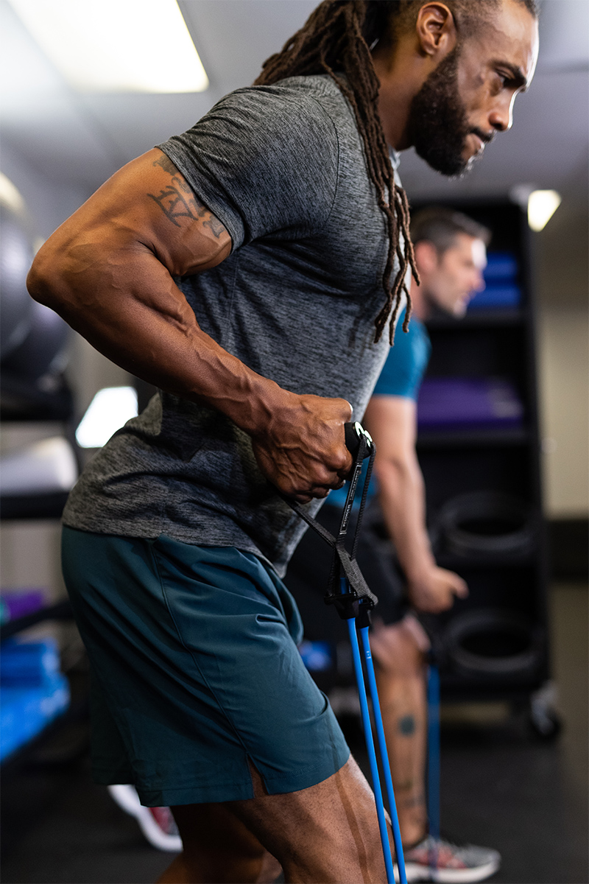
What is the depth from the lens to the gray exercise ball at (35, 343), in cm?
234.6
